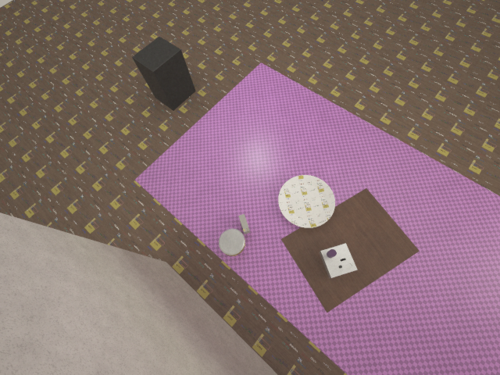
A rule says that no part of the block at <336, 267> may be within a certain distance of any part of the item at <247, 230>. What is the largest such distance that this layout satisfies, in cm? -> ~23 centimeters
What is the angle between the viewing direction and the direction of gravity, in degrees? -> ~23°
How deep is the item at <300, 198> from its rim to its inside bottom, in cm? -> ~1 centimeter
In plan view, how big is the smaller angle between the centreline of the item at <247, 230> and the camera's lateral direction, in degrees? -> ~72°
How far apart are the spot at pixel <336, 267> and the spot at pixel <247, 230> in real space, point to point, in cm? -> ~29 centimeters
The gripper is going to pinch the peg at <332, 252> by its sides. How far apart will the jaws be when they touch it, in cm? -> ~2 centimeters
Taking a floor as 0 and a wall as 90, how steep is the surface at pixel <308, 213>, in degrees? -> ~0°
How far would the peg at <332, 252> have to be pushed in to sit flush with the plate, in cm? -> ~3 centimeters
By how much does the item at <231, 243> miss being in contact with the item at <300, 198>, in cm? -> ~15 centimeters
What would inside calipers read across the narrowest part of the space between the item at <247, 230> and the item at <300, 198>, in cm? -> ~12 centimeters
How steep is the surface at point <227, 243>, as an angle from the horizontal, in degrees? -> ~0°
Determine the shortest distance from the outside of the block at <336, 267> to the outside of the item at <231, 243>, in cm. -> ~24 centimeters
